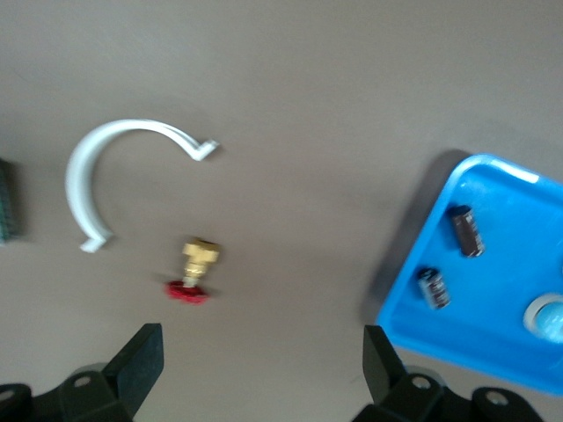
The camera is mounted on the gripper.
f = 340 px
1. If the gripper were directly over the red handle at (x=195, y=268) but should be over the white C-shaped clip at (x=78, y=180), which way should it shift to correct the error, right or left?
left
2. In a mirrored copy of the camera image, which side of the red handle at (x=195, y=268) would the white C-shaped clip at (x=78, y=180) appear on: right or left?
right
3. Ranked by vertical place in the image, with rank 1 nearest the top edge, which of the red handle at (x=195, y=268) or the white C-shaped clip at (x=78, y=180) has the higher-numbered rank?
the red handle
